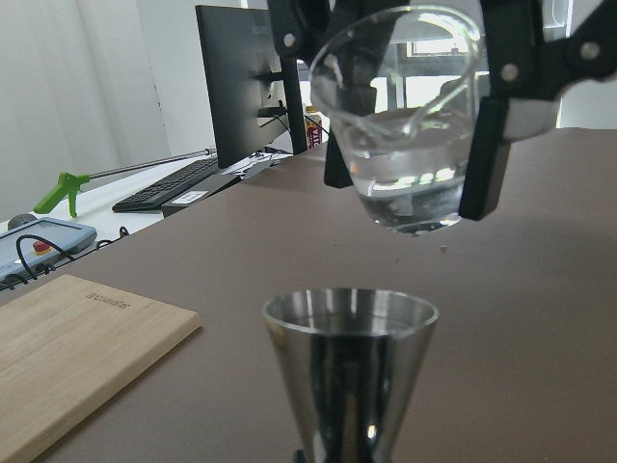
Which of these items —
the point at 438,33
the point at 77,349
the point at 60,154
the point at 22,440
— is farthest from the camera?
the point at 60,154

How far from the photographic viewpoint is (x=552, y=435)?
31.0 centimetres

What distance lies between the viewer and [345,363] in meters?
0.10

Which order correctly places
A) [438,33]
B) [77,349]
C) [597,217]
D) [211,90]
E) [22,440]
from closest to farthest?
[438,33], [22,440], [77,349], [597,217], [211,90]

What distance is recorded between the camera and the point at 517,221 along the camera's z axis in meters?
0.64

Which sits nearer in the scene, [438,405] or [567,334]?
[438,405]

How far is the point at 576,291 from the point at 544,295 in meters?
0.03

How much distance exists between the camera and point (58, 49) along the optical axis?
7.704 feet

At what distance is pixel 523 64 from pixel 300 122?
3.470 feet

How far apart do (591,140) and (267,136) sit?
0.75 meters

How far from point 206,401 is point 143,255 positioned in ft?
1.13

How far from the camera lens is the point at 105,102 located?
240.0 centimetres

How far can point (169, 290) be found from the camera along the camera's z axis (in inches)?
21.85

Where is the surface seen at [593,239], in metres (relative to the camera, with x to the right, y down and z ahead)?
(0.359, 0.007, 0.565)

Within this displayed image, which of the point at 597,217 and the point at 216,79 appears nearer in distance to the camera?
the point at 597,217

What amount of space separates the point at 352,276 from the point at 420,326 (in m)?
0.44

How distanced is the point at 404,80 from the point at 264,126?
1036 mm

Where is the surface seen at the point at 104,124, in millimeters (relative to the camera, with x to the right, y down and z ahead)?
(-1121, -599, 2457)

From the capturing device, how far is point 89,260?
0.66m

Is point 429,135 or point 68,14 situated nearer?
point 429,135

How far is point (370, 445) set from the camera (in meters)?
0.11

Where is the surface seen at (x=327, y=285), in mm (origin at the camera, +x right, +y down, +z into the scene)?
(22, 60, 529)

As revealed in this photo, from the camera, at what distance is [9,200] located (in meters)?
2.35
